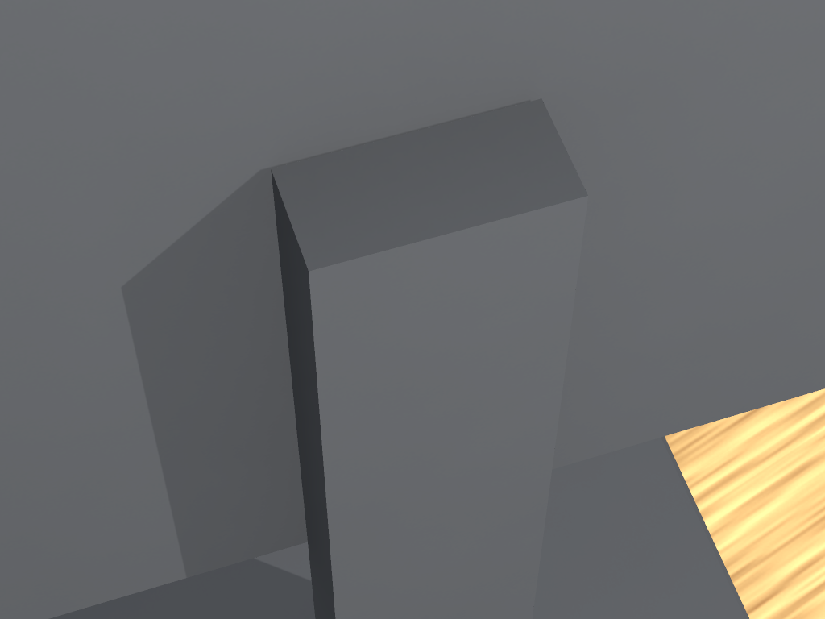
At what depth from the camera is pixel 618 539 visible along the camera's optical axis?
0.616 m

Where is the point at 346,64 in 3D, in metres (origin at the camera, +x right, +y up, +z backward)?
(-0.012, 0.045, -0.344)

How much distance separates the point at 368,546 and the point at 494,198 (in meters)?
0.123

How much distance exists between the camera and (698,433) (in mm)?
650

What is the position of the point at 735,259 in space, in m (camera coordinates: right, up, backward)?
(0.076, 0.012, -0.447)

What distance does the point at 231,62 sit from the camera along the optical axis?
1.095 ft

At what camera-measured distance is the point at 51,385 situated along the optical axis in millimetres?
398

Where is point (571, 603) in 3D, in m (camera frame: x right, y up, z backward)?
(0.051, -0.094, -0.604)

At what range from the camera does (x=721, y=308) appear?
465 mm

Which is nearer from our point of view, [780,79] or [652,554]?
[780,79]

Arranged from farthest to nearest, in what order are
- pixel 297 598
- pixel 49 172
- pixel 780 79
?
pixel 297 598, pixel 780 79, pixel 49 172

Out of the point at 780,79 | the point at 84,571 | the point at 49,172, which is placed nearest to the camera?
the point at 49,172

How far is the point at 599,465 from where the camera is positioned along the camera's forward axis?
2.071ft

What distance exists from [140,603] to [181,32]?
0.317m

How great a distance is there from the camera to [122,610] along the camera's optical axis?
1.975 ft

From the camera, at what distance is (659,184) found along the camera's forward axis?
1.347 feet

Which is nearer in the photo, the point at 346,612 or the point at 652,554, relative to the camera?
the point at 346,612

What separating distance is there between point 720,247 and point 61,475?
0.527ft

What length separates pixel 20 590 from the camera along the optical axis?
0.466m

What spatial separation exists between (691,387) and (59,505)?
16.7 centimetres

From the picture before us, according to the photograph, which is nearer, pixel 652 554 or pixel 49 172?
pixel 49 172

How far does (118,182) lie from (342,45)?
1.95 inches

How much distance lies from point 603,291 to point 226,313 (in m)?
0.094
